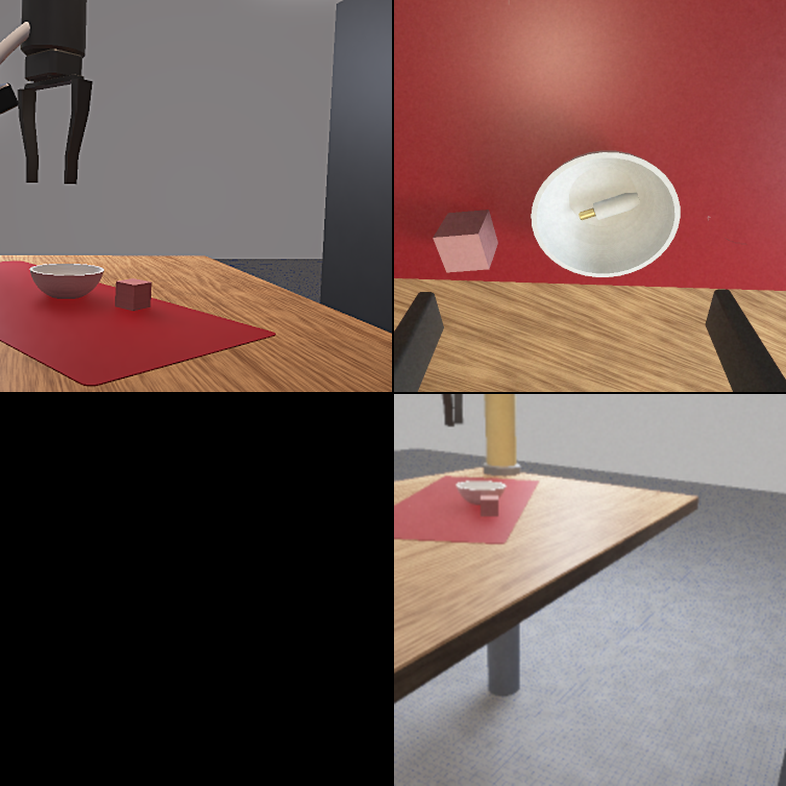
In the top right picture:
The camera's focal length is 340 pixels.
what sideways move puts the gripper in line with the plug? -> Centering the tool tip on the plug calls for a sideways translation of 2.2 cm right.
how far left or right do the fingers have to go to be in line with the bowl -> The left/right gap between the gripper fingers and the bowl measures 2.4 cm right.
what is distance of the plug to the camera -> From the look of it, the plug is 21.0 cm from the camera.
